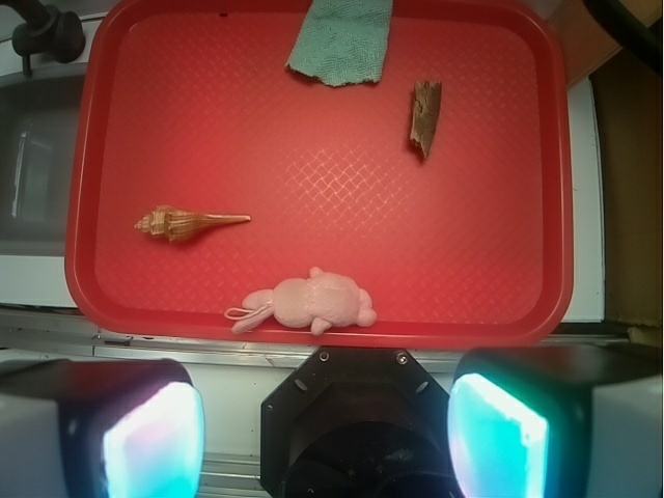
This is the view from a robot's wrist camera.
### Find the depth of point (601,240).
11.2 inches.

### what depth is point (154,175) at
11.3 inches.

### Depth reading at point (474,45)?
11.4 inches.

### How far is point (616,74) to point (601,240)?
5.7 inches.

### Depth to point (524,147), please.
11.2 inches.

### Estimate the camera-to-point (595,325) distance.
11.1 inches.

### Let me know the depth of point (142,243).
11.3 inches.

